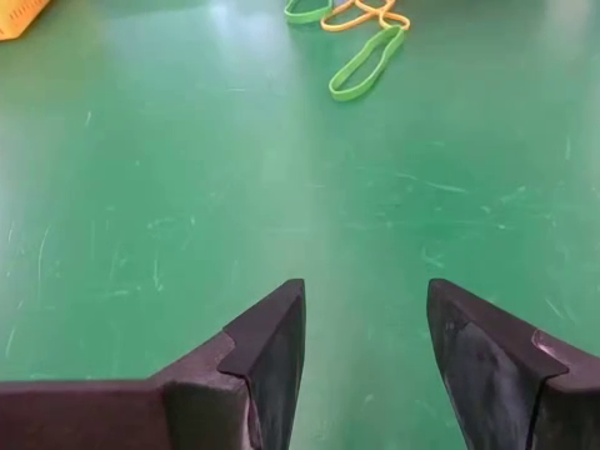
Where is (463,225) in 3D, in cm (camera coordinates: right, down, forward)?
(7.4, 0.0, 17.7)

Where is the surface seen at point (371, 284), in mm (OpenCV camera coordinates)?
(30, 25, 168)

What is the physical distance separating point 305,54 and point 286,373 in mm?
256

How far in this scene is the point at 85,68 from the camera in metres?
0.329

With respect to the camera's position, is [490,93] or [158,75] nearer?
[490,93]

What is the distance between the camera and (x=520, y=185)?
0.185 m

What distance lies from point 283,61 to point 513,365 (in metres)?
0.267

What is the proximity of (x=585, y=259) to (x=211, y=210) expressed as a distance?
172 mm

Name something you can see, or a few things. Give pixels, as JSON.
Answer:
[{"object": "green band", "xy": [369, 63]}]

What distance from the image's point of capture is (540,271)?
0.515 ft

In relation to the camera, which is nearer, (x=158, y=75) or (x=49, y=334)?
(x=49, y=334)

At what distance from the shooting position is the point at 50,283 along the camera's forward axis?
0.658 ft

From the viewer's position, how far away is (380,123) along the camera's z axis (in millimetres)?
229

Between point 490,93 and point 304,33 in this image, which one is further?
point 304,33

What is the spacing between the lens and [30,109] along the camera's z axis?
30.4cm

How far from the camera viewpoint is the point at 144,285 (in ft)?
0.621

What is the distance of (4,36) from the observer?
14.79 inches

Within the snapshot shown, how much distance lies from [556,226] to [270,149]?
150 mm
